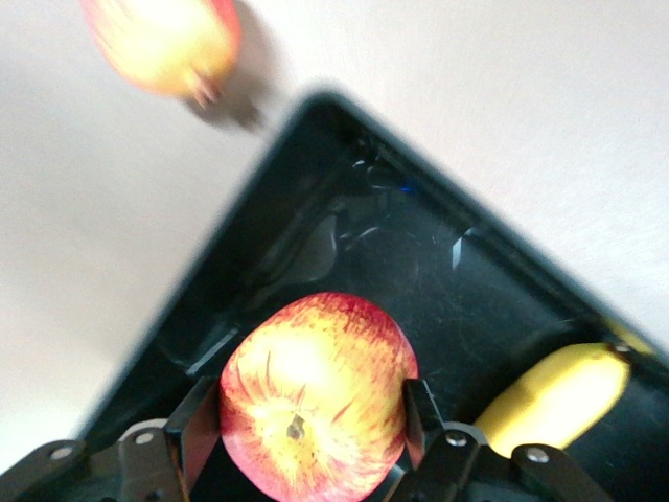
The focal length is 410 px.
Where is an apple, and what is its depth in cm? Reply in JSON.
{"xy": [314, 397], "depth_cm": 13.0}
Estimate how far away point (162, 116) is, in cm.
27.9
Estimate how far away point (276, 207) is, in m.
0.221
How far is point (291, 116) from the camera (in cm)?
15.9
